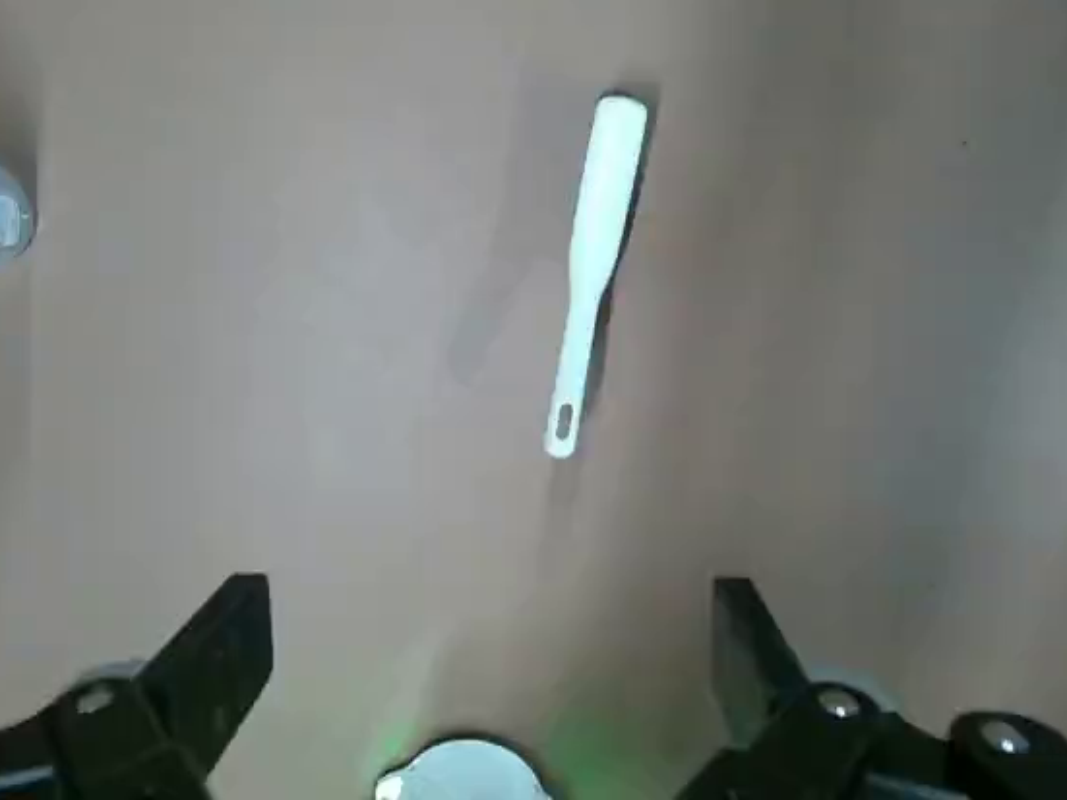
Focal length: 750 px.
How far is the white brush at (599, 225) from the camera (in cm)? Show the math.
Actual size ≈ 27.5 cm
Edge pixels: (553, 457), (625, 98)
Apparent size = √((625 − 553)² + (457 − 98)²) = 366 px
Distance = focal length × actual size / apparent size = 750 × 27.5 / 366 = 56.4 cm
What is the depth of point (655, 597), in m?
0.697
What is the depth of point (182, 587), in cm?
70.4
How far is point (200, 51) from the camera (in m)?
0.599
